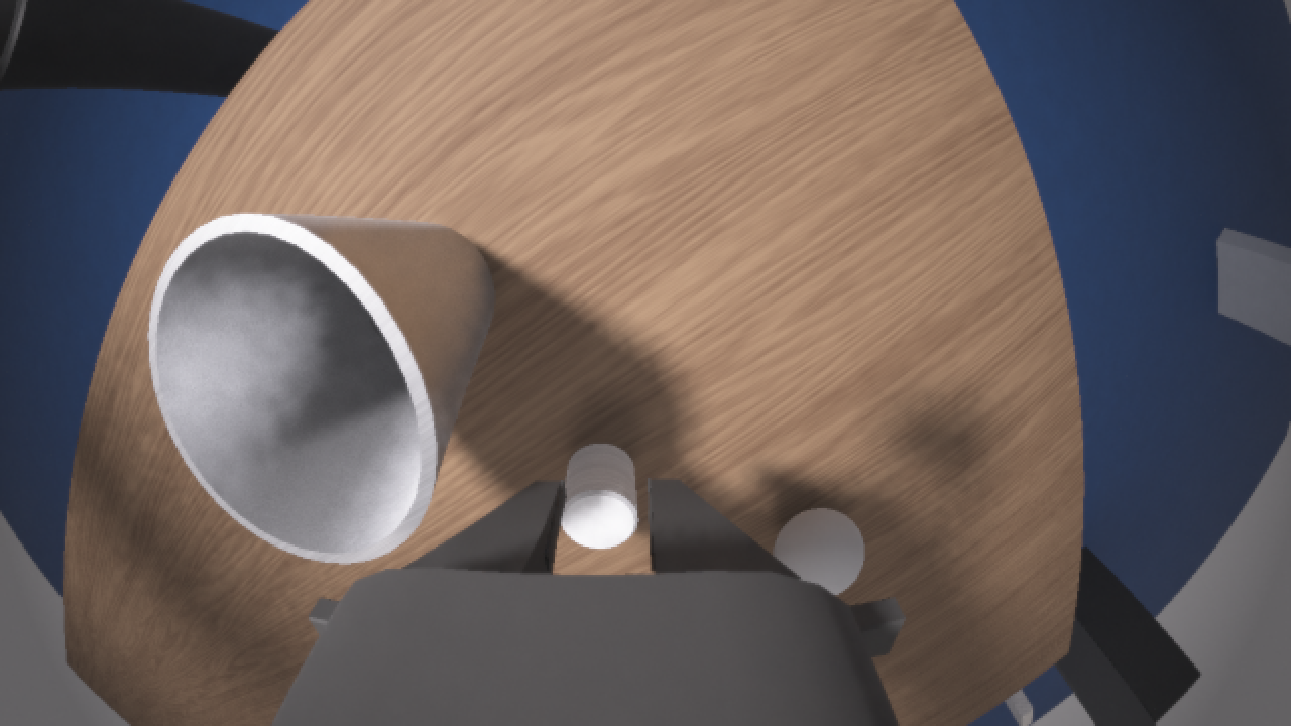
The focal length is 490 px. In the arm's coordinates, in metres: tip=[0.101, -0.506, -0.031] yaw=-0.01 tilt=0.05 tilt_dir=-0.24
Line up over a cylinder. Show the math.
Cylinder: at (600, 497)
Going straight down, the gripper lands at: (608, 377)
Error right in the picture ≈ -0.005 m
Error up in the picture ≈ -0.028 m
Picture right, in the arm's axes = (cos(yaw), sin(yaw)) = (cos(-0.01), sin(-0.01)) = (1.000, -0.010)
Picture up, in the arm's axes = (-sin(yaw), cos(yaw)) = (0.010, 1.000)
Move = error right · picture right + error up · picture up = -0.005 · (1.000, -0.010) + (-0.028) · (0.010, 1.000) = (-0.005, -0.028) m
Goal = tip + move = (0.101, -0.506) + (-0.005, -0.028) = (0.096, -0.534) m
Length of the move = √((-0.005)² + (-0.028)²) = 0.028 m
Lined up before moving (within 0.02 m)? 0.028 ≥ 0.02, so no
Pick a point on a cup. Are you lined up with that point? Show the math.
Cup: at (319, 372)
Going straight down, the gripper lands at: (608, 377)
Error right in the picture ≈ -0.089 m
Error up in the picture ≈ 0.022 m
Picture right, in the arm's axes = (cos(yaw), sin(yaw)) = (cos(-0.01), sin(-0.01)) = (1.000, -0.010)
Picture up, in the arm's axes = (-sin(yaw), cos(yaw)) = (0.010, 1.000)
Move = error right · picture right + error up · picture up = -0.089 · (1.000, -0.010) + 0.022 · (0.010, 1.000) = (-0.089, 0.023) m
Goal = tip + move = (0.101, -0.506) + (-0.089, 0.023) = (0.012, -0.483) m
Length of the move = √((-0.089)² + 0.023²) = 0.092 m
Lined up (within 0.02 m)? 0.092 ≥ 0.02, so no
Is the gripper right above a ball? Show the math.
Ball: at (822, 549)
Going straight down, the gripper lands at: (608, 377)
Error right in the picture ≈ 0.079 m
Error up in the picture ≈ -0.064 m
Picture right, in the arm's axes = (cos(yaw), sin(yaw)) = (cos(-0.01), sin(-0.01)) = (1.000, -0.010)
Picture up, in the arm's axes = (-sin(yaw), cos(yaw)) = (0.010, 1.000)
Move = error right · picture right + error up · picture up = 0.079 · (1.000, -0.010) + (-0.064) · (0.010, 1.000) = (0.078, -0.065) m
Goal = tip + move = (0.101, -0.506) + (0.078, -0.065) = (0.179, -0.571) m
Length of the move = √(0.078² + (-0.065)²) = 0.102 m
Lined up (within 0.02 m)? 0.102 ≥ 0.02, so no
